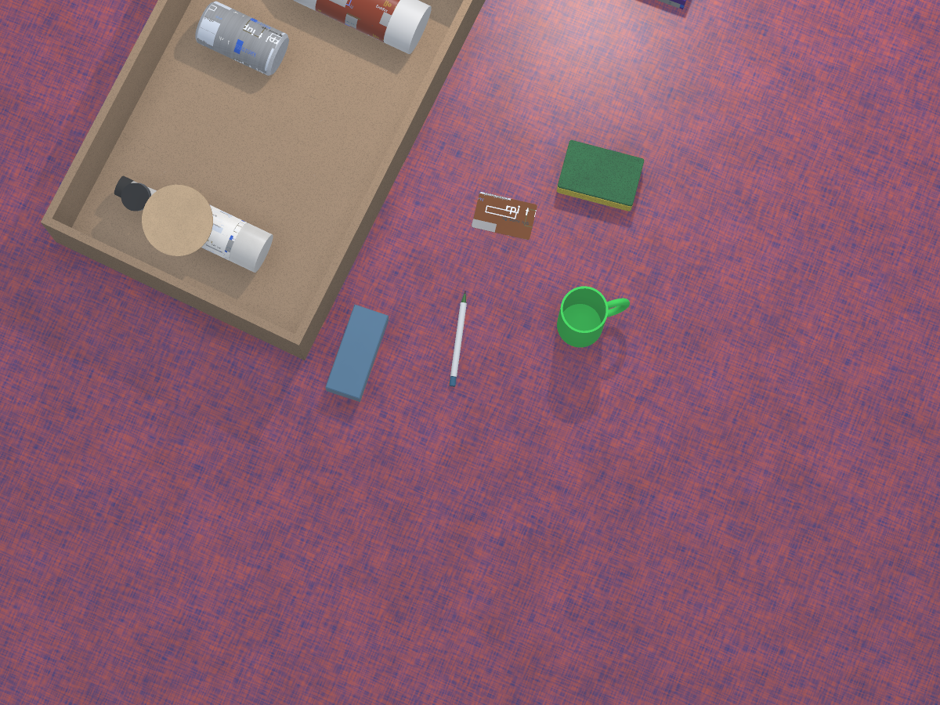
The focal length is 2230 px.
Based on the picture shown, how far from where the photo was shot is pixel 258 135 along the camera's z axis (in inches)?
127.75

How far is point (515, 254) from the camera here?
3.22m

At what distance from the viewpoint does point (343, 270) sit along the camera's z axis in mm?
3152

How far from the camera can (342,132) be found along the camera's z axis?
324.6cm

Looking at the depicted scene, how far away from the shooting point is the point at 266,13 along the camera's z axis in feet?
10.75

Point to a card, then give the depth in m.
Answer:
(504, 215), 3.228 m

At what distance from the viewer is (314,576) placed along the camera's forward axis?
3.13 meters

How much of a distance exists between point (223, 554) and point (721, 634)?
707mm

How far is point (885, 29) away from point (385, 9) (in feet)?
2.42

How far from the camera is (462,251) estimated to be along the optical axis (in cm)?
321.9

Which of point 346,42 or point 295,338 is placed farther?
point 346,42

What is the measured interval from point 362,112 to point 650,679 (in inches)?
35.96

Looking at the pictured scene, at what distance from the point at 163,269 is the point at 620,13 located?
765 mm

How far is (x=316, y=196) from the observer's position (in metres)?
3.23

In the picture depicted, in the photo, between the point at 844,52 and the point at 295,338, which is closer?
the point at 295,338

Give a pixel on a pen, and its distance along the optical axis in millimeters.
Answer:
(458, 341), 3187 millimeters

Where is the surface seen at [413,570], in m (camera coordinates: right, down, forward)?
(-0.080, 0.306, 3.137)

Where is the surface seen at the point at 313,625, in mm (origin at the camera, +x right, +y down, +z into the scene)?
(-218, 381, 3123)
